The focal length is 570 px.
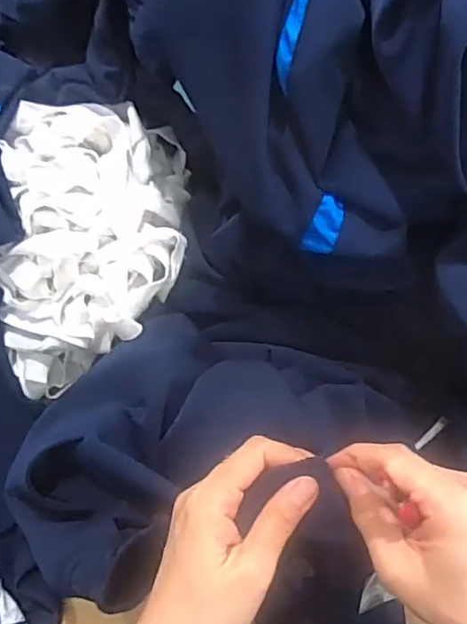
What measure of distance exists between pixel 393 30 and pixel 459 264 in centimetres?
13.5

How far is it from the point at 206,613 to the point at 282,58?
301 mm

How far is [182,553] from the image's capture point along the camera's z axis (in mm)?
275

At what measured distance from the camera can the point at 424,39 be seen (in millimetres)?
312

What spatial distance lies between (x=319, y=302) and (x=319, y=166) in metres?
0.11

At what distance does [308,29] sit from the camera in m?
0.33

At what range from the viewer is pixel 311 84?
13.38 inches

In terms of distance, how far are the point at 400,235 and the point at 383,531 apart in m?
0.19

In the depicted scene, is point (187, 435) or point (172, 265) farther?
point (172, 265)

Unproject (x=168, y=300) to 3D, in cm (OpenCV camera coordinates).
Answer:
(-5.3, -0.7, 49.9)

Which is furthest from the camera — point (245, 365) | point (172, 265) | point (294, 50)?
point (172, 265)

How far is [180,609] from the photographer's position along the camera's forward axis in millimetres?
263

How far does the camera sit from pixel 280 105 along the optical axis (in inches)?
13.94

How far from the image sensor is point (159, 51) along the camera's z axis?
39.9cm

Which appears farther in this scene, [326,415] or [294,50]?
[326,415]

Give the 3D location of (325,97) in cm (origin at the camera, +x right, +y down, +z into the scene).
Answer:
(5.5, -12.2, 34.1)

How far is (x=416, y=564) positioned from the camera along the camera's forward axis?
0.26 m

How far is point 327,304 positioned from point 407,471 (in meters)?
0.19

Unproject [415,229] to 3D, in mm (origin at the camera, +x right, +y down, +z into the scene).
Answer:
(127, -57, 392)

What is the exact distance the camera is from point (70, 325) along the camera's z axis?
46.6 cm

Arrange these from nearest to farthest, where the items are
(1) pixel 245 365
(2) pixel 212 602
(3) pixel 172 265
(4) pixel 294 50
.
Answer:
(2) pixel 212 602
(4) pixel 294 50
(1) pixel 245 365
(3) pixel 172 265

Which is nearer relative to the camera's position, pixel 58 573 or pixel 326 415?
pixel 58 573

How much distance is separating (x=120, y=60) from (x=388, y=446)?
0.34 m
